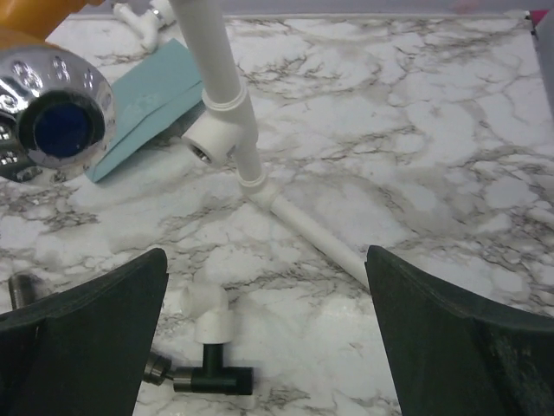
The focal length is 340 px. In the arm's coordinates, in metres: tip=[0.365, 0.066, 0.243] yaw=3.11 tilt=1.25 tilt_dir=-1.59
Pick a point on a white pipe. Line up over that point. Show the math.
White pipe: at (199, 16)
Where the gripper would land: (286, 308)
Offset right in the image ≈ -0.036 m
Offset up in the image ≈ 0.130 m
Image right, in the arm's axes = (cos(yaw), sin(yaw)) = (cos(3.11), sin(3.11)) = (-1.000, 0.032)
Image up, in the arm's axes = (-sin(yaw), cos(yaw)) = (-0.032, -1.000)
Move = offset right × image right + offset up × image up = -0.036 × (-1.000, 0.032) + 0.130 × (-0.032, -1.000) = (0.032, -0.131) m
Goal = tip + move = (0.365, 0.066) + (0.032, -0.131) = (0.397, -0.065) m
Length of the move = √(0.032² + (-0.131)²) = 0.135 m
Lined up before moving (within 0.02 m)? 0.135 ≥ 0.02, so no
